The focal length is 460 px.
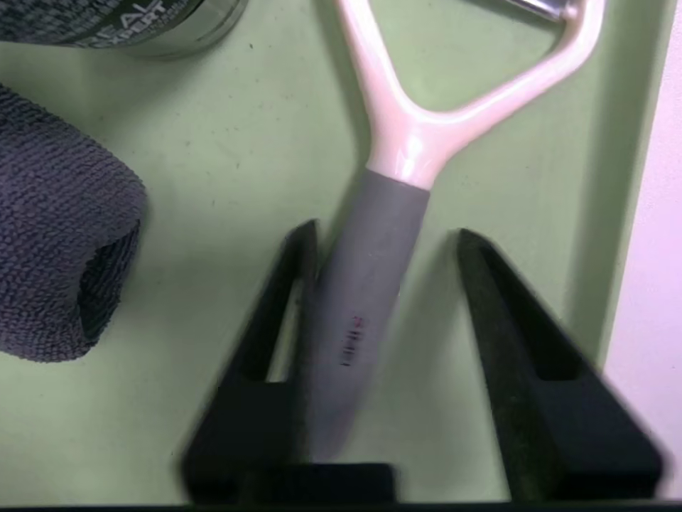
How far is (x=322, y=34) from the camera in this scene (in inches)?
4.41

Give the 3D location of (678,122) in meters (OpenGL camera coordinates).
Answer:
(0.090, 0.035, -0.118)

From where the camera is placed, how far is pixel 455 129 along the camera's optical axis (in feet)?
0.356

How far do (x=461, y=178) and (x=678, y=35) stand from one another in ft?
0.210

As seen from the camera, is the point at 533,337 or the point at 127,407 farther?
the point at 127,407

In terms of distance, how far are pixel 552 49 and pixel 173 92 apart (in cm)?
9.6

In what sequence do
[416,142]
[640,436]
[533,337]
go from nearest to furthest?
[640,436] < [533,337] < [416,142]

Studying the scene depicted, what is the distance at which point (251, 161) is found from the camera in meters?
0.121

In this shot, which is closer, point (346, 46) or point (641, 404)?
point (346, 46)

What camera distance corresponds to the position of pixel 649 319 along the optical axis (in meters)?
0.135

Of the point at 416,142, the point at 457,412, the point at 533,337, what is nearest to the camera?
the point at 533,337

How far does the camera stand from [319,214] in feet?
0.410

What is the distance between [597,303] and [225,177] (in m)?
0.110

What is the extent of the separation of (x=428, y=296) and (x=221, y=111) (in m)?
0.075

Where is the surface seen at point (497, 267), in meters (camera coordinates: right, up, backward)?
(0.035, -0.003, -0.101)

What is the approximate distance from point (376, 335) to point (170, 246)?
62 millimetres

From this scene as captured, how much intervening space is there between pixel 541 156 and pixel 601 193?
20 mm

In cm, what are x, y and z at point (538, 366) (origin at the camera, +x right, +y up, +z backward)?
(3.6, -2.0, -8.2)

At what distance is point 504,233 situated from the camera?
126mm

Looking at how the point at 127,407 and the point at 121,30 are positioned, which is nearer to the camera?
the point at 121,30

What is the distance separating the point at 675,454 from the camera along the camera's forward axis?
149 millimetres

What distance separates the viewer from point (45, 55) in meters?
0.115

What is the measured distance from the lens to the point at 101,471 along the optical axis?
0.151 meters
